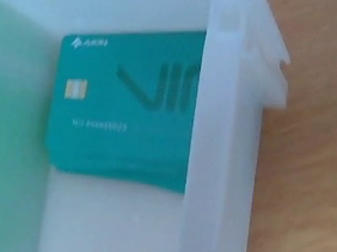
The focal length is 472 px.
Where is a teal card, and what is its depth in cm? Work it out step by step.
Location: (124, 108)
Endpoints: (113, 178), (133, 34)
Size in pixels = √((133 − 113)² + (178 − 34)²) = 145 px
Actual size ≈ 6.3 cm
Depth = focal length × actual size / size in pixels = 472 × 6.3 / 145 = 20.5 cm
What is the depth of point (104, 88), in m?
0.204
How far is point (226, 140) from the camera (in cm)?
11.8
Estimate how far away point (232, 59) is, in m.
0.120
